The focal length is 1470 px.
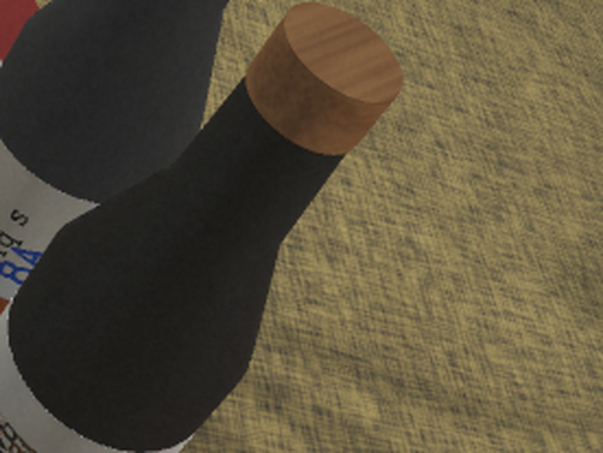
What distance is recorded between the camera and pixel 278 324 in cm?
60.9

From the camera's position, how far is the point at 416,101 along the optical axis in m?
0.776

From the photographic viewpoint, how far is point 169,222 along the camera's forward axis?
34.1cm

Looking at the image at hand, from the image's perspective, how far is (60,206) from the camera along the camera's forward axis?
422 millimetres

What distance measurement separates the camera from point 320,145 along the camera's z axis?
31.9cm

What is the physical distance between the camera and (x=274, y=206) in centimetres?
33.2

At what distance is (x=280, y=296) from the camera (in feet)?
2.037

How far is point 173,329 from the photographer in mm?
348
